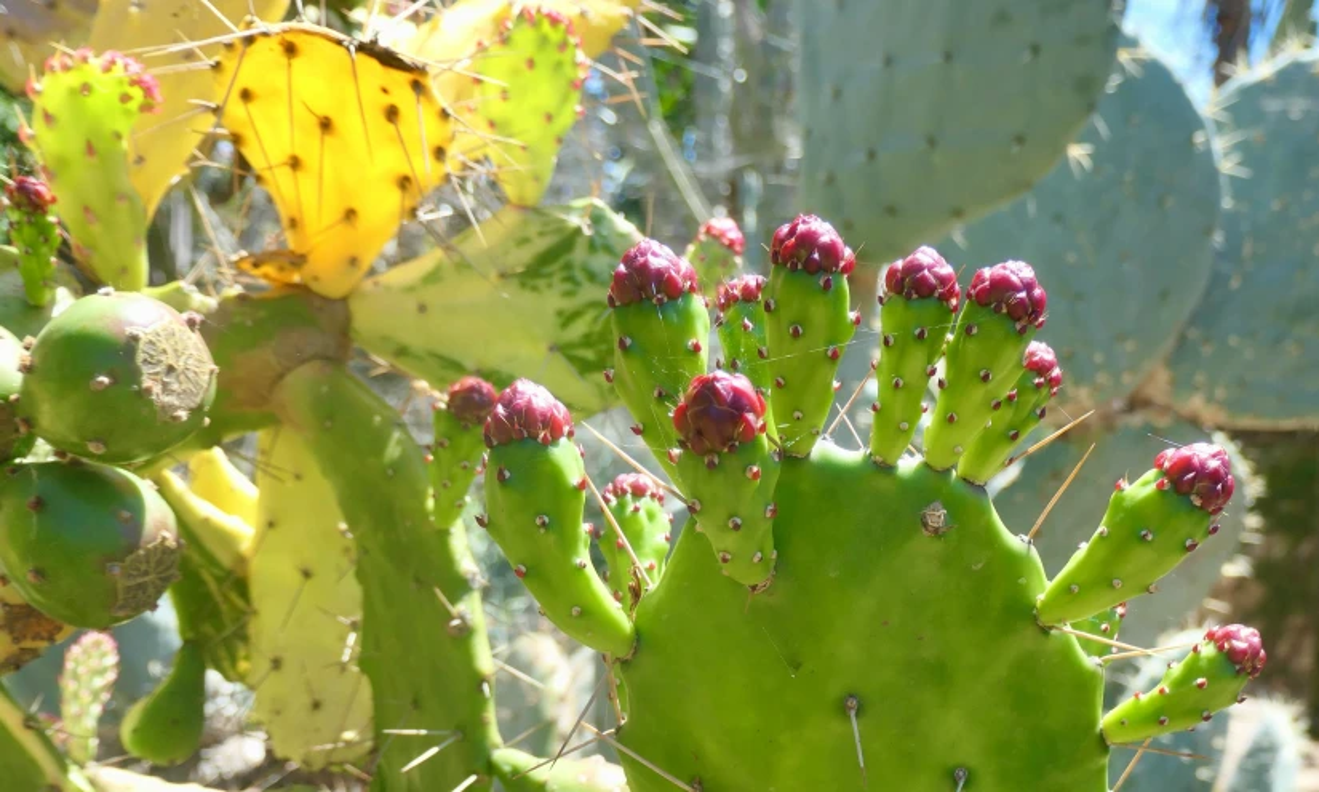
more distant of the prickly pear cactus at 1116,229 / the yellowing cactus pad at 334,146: the prickly pear cactus
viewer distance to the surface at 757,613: 17.3 inches
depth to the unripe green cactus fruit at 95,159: 21.7 inches
